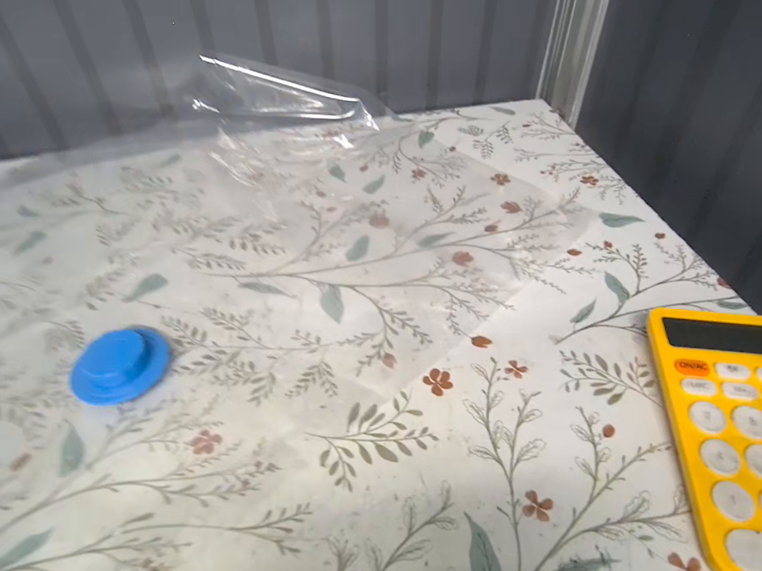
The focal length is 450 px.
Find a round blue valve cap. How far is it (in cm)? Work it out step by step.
Location: (122, 364)
Opposite edges: (114, 330), (124, 401)
Size in the image = √((124 − 114)² + (401 − 330)²) = 72 px
Real size ≈ 3.8 cm
Depth = focal length × real size ÷ size in the image = 450 × 3.8 ÷ 72 = 23.8 cm
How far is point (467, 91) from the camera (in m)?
0.510
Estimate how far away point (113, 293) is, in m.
0.301
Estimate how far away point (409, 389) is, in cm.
25.2
